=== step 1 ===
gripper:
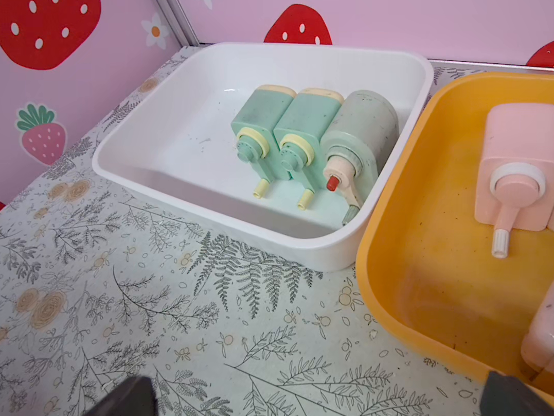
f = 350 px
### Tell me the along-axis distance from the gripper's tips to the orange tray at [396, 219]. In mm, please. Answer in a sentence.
Along the tool axis, the orange tray at [396, 219] sits beyond the tool tip by 180mm.

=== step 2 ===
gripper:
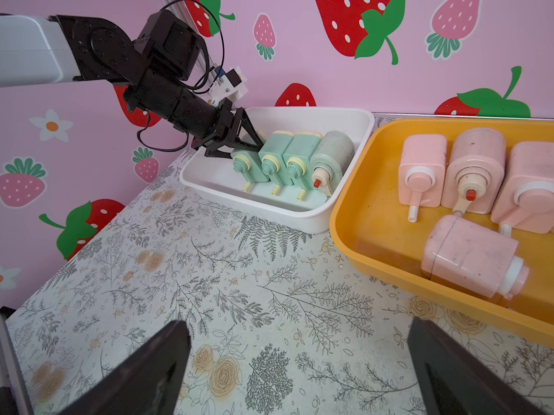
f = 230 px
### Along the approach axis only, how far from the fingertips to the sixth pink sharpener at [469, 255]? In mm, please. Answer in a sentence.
The remaining forward travel before the fingers are even with the sixth pink sharpener at [469, 255] is 108mm.

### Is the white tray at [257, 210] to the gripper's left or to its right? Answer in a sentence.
Compared with the jaws, the white tray at [257, 210] is off to the left.

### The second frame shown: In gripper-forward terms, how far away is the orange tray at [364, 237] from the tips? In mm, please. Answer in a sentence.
The remaining forward travel before the fingers are even with the orange tray at [364, 237] is 225mm.

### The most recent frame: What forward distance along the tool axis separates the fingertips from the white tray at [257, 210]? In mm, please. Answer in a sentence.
Ignoring sideways offset, the white tray at [257, 210] is ahead of the fingertips along the gripper's axis by 273mm.

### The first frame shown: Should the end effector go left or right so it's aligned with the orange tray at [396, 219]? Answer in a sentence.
Aligning the TCP with the orange tray at [396, 219] requires a shift to the right.

